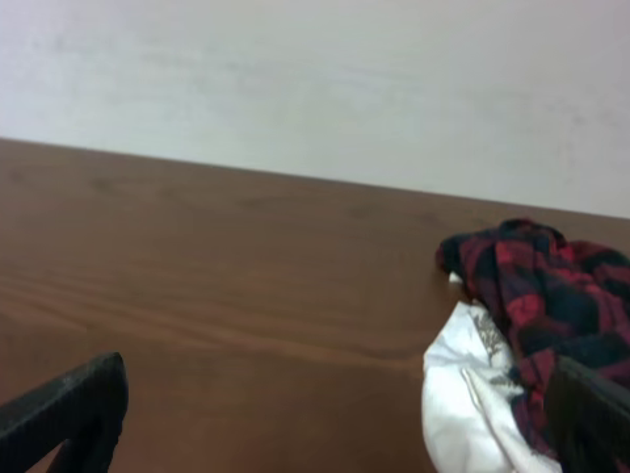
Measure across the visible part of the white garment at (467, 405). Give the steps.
Actual span ≈ 6.9 cm
Endpoints: (423, 425), (515, 384)
Apparent span = √((515 - 423)² + (425 - 384)²) = 101 px
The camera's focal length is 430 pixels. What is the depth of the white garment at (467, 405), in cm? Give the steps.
Depth = focal length · actual span / apparent span = 430 · 6.9 / 101 = 29.4 cm
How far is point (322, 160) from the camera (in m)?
0.611
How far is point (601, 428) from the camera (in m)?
0.076
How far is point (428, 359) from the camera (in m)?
0.329
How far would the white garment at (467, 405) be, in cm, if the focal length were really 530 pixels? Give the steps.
Depth = focal length · actual span / apparent span = 530 · 6.9 / 101 = 36.2 cm
